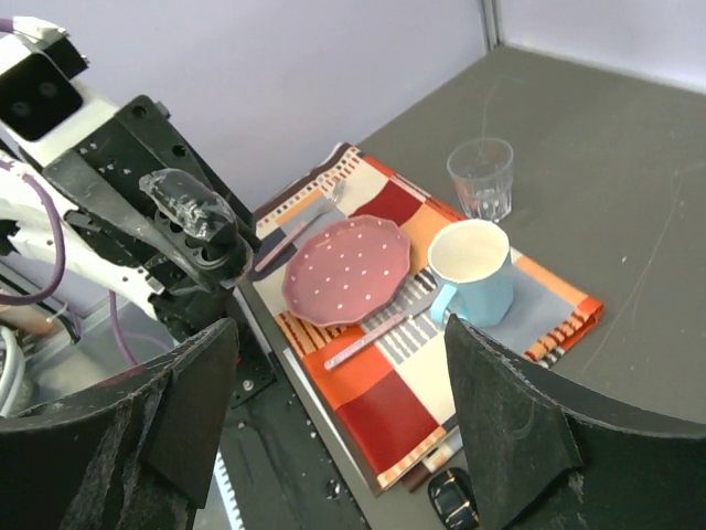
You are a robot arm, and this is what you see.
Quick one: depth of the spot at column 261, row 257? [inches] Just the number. 28.7
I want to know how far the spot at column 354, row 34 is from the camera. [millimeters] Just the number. 773
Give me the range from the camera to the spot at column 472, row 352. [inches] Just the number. 4.6
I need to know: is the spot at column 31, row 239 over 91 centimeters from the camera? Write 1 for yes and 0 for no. 0
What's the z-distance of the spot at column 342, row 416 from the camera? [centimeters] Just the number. 49.1
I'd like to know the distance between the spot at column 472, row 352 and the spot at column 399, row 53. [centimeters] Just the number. 84.2
